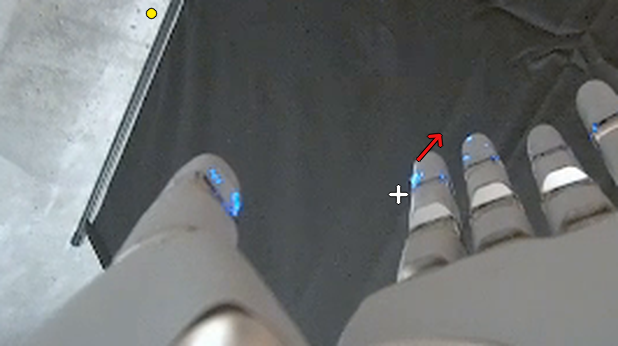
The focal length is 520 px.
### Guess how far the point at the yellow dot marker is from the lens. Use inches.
46.5

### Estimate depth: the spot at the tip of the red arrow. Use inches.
24.5

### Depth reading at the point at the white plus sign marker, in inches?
26.0

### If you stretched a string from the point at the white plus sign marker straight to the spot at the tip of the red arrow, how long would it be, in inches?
3.5

